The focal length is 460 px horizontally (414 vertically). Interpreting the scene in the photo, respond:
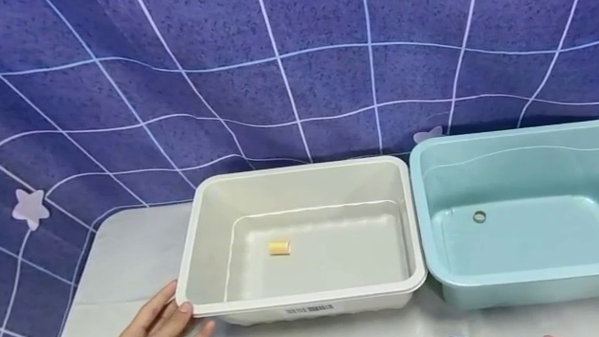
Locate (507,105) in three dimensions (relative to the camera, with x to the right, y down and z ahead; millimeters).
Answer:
(286, -97, 592)

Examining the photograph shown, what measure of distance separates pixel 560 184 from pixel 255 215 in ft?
1.56

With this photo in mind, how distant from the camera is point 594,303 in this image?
55.9 centimetres

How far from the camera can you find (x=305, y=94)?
0.56m

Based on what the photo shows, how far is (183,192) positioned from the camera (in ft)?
2.58

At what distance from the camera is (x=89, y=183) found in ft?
2.56

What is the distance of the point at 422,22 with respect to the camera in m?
0.46

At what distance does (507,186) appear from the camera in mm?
678

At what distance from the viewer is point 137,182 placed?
2.559 ft

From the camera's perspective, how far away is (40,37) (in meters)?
0.53

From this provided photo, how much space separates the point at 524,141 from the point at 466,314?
282 millimetres

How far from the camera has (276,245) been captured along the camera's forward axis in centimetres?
71.0

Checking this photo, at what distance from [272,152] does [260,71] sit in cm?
18.5

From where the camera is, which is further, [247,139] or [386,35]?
[247,139]

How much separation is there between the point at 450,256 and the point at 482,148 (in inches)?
7.16

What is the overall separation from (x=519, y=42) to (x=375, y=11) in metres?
0.16

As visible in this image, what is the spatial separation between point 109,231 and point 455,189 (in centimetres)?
57.7

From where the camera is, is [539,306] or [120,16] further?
[539,306]

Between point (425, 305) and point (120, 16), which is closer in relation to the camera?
point (120, 16)

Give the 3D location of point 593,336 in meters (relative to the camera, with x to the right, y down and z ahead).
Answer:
(0.383, 0.245, 0.536)

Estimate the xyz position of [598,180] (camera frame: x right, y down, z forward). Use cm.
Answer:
(45.0, 1.9, 62.0)
